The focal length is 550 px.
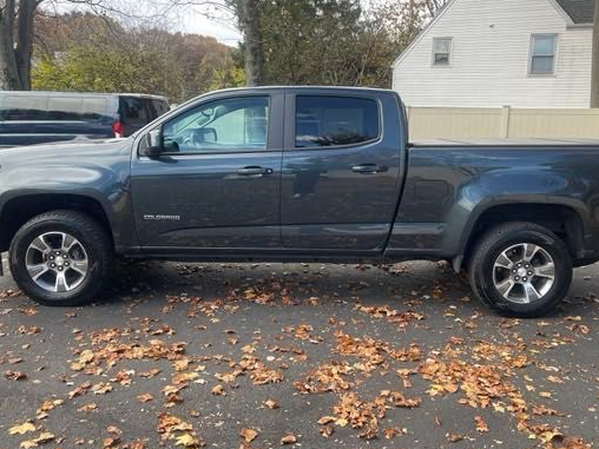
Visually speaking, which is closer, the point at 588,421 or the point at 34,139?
the point at 588,421

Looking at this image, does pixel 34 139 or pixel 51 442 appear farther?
pixel 34 139

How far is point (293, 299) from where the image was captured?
17.0 feet

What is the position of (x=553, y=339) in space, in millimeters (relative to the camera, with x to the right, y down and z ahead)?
(2011, 913, 4301)

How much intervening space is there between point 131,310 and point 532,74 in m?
20.6

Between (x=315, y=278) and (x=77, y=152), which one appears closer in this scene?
(x=77, y=152)

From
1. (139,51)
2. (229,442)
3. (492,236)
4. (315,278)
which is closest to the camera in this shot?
(229,442)

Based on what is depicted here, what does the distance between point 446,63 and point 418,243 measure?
19.7m

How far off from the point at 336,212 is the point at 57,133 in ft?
35.6

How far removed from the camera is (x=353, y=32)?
26.1 m

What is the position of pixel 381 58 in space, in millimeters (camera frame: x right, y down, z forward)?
(4031, -8179, 26500)

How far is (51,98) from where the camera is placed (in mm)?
13376

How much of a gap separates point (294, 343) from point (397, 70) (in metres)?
20.9

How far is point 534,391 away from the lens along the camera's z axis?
3.50 metres

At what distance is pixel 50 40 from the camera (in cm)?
2609

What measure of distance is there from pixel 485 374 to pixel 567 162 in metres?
1.97

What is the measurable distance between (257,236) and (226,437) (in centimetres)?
207

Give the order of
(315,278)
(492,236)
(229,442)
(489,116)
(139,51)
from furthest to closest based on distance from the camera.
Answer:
(139,51) → (489,116) → (315,278) → (492,236) → (229,442)

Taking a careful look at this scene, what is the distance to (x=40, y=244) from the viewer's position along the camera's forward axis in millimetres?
4910

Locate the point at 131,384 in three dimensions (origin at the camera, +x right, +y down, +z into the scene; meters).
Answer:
(-1.08, 1.03, 3.63)

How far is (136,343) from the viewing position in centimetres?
424

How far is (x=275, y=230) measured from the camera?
481 centimetres

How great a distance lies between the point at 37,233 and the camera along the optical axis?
4.88 m
